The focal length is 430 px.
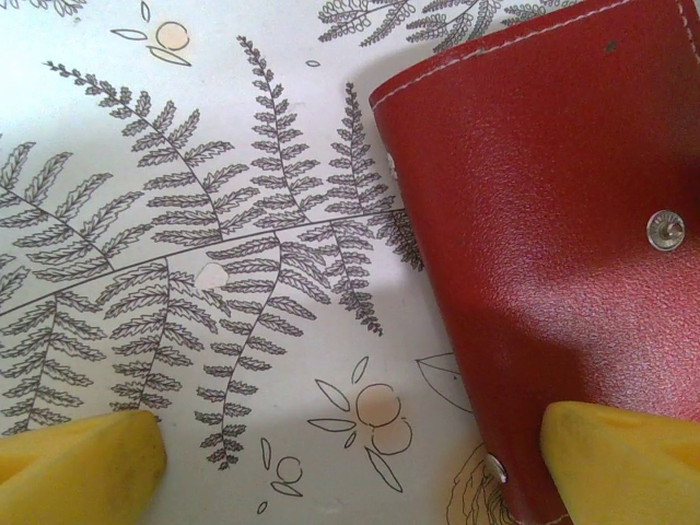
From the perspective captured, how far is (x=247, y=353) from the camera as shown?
9.7cm

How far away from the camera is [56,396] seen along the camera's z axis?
91 mm

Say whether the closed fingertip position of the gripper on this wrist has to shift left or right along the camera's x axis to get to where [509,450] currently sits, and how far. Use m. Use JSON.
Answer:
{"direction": "right", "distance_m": 0.031}

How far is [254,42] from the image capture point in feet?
0.337

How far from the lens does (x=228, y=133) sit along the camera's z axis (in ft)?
0.329

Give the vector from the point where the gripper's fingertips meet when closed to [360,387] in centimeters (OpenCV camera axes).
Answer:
(0.0, -0.5, 0.6)

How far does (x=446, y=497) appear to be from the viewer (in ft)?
0.328

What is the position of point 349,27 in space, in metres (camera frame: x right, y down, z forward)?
(-0.001, -0.059, 0.106)

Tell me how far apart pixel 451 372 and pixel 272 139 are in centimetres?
7.0

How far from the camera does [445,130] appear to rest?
8.8 cm

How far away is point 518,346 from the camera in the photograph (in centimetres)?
8.9

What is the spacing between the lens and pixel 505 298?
0.088 meters

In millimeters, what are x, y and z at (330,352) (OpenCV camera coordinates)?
(-5, 21, 99)

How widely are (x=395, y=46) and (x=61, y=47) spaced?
7.9 cm

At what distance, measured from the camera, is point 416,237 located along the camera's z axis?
9.6 cm

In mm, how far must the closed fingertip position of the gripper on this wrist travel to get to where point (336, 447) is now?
11

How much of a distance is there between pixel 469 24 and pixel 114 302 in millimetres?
111

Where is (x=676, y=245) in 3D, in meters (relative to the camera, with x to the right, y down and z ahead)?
(0.069, -0.004, 0.091)

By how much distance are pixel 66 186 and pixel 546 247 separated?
106 mm

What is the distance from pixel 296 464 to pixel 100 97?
9.5 centimetres

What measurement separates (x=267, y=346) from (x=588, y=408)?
68 mm
